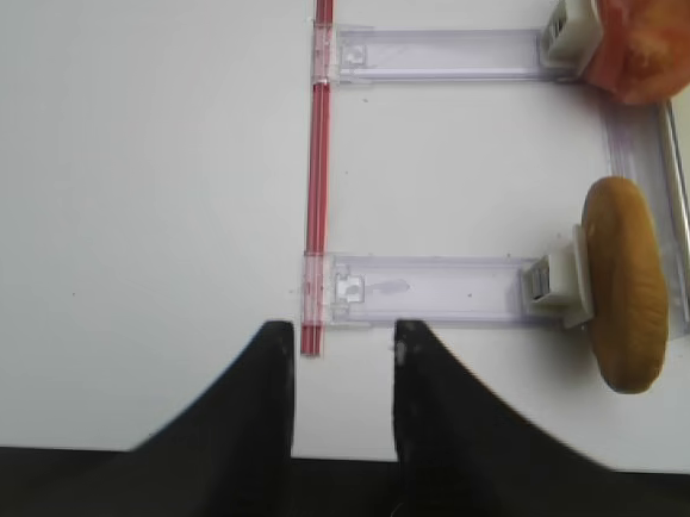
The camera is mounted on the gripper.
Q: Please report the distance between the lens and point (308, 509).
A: 28.7 cm
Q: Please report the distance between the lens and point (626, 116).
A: 32.9 cm
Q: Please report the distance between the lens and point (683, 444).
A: 28.7 cm
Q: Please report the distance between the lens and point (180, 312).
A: 31.1 cm
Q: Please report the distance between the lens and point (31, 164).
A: 33.6 cm
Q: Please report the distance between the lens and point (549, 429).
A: 29.1 cm
